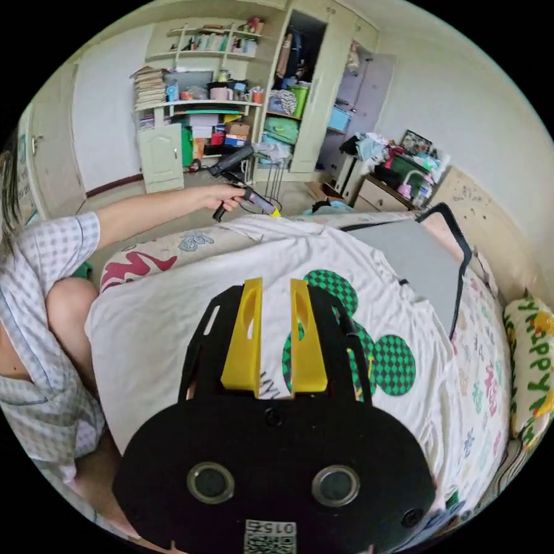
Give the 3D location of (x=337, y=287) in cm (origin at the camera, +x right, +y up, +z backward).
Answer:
(12.7, -2.2, -34.7)

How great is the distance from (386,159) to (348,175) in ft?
1.461

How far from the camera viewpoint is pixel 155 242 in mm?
339

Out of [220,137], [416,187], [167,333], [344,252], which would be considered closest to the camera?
[167,333]

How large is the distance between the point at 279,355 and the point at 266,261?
7.56 inches

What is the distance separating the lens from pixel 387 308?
1.115 feet

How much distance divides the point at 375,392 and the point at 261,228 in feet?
1.432

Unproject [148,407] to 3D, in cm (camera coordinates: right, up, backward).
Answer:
(-16.7, -16.8, -14.6)

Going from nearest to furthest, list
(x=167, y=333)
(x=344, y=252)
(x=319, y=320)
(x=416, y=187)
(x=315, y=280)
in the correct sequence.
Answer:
(x=319, y=320) < (x=167, y=333) < (x=315, y=280) < (x=344, y=252) < (x=416, y=187)

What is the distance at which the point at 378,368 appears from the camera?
24.3 cm

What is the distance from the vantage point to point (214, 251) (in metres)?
0.359

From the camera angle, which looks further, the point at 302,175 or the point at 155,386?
the point at 302,175

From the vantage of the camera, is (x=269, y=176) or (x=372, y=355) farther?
(x=269, y=176)

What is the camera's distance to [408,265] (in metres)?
0.501

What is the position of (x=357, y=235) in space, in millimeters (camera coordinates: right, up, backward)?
(270, 141, -537)

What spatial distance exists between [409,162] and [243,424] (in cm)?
195.6

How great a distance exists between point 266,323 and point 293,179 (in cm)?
224.5

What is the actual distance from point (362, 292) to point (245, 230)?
318 millimetres

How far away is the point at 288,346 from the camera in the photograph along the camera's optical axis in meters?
0.242

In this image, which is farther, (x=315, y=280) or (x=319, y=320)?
(x=315, y=280)

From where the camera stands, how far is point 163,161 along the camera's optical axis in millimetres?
1189

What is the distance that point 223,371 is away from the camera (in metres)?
0.061

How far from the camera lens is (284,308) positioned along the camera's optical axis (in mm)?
288
